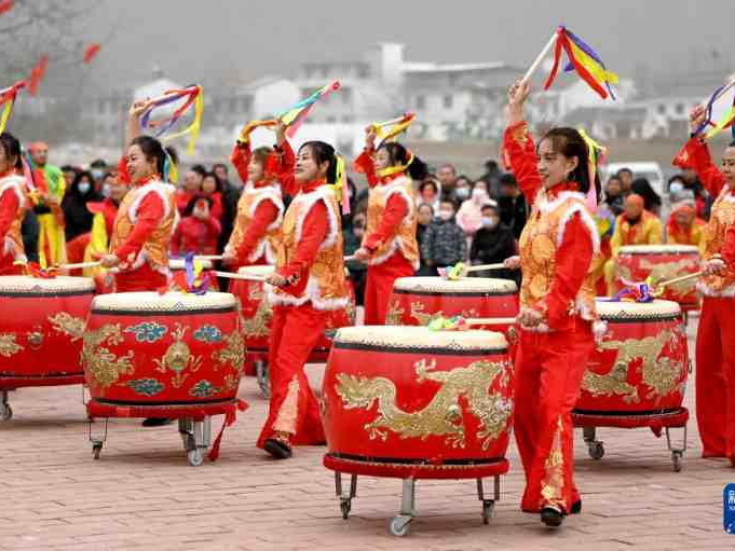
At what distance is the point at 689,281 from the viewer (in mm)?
14341

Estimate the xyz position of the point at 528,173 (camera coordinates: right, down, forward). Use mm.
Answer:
(698, -445, 7441)

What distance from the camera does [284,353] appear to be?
8904 millimetres

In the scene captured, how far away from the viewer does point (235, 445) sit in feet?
30.3

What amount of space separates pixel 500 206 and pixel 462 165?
39316 millimetres

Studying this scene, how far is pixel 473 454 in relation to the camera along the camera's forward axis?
6.73 metres

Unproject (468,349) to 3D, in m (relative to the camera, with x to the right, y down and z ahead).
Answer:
(0.39, 0.29, 6.67)

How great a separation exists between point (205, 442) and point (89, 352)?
74cm

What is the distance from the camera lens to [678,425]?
8.45 metres

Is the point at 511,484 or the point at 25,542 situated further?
the point at 511,484

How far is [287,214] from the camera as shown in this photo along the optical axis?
8.90m

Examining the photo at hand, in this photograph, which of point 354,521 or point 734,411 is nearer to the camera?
point 354,521

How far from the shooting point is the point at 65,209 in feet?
58.3

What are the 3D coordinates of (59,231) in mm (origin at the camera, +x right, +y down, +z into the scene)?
(-2797, -402, 15573)

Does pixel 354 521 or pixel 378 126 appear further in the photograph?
pixel 378 126

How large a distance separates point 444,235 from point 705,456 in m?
8.78

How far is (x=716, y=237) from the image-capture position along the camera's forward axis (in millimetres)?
8688

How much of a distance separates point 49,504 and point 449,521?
1.76 m

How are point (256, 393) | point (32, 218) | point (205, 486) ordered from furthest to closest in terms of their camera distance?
point (32, 218), point (256, 393), point (205, 486)

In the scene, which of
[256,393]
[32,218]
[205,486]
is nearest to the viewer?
[205,486]

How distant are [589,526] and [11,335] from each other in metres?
4.01

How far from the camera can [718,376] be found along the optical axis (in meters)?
8.77

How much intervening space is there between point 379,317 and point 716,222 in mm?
3390
